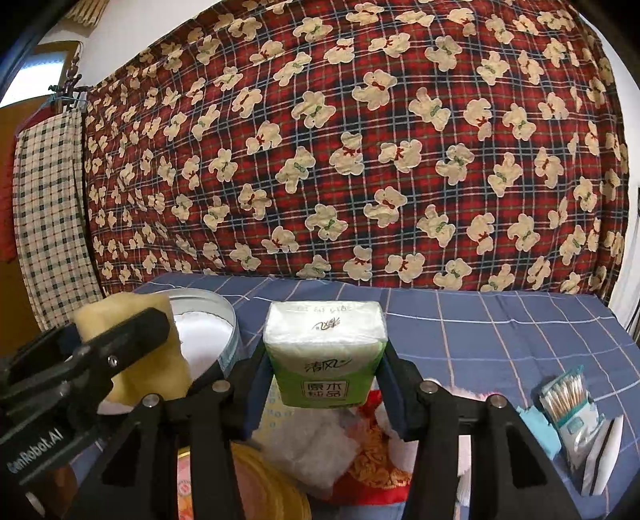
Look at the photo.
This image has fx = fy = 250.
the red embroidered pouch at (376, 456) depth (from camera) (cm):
13.4
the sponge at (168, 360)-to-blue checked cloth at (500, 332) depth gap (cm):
18.7
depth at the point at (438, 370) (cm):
24.8
